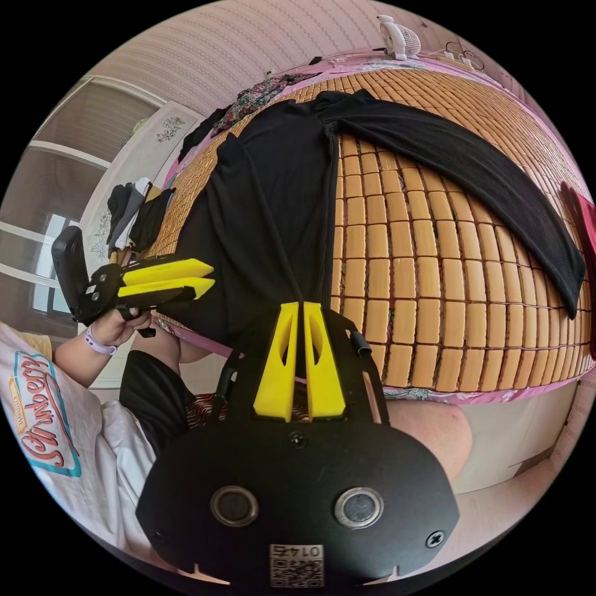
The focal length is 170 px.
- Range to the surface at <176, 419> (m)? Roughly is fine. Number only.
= 0.29
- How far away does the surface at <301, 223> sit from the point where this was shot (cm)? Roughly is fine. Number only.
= 20
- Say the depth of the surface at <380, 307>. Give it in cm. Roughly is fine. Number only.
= 15
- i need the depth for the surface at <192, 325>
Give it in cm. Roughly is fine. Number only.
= 29
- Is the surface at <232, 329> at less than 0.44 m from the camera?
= yes
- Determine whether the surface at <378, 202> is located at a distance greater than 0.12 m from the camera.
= yes
